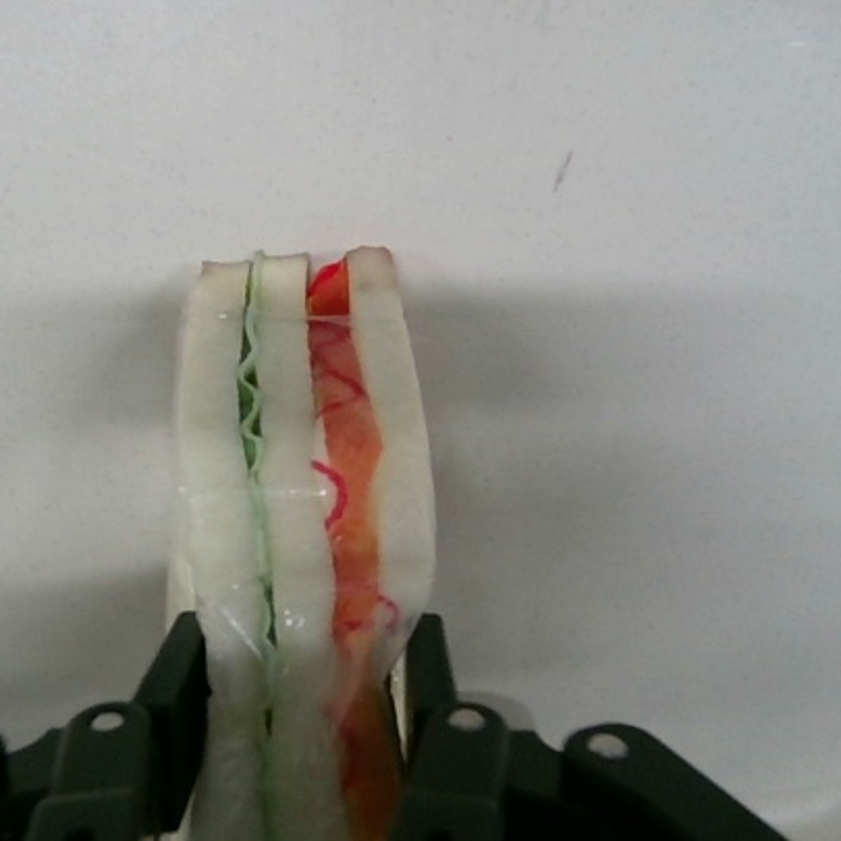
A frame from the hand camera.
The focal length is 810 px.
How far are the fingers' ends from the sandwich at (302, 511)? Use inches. 1.5 inches
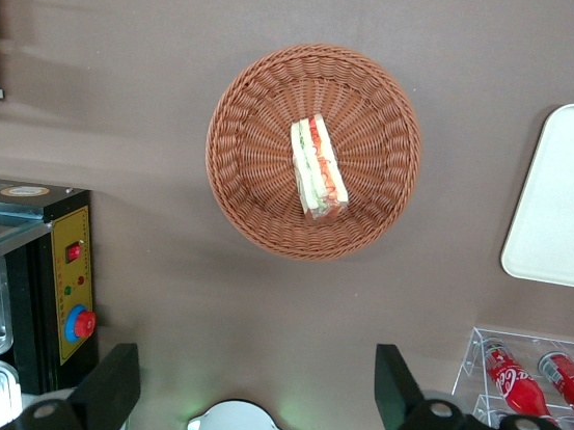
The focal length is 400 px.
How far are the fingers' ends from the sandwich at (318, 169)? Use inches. 14.3 inches
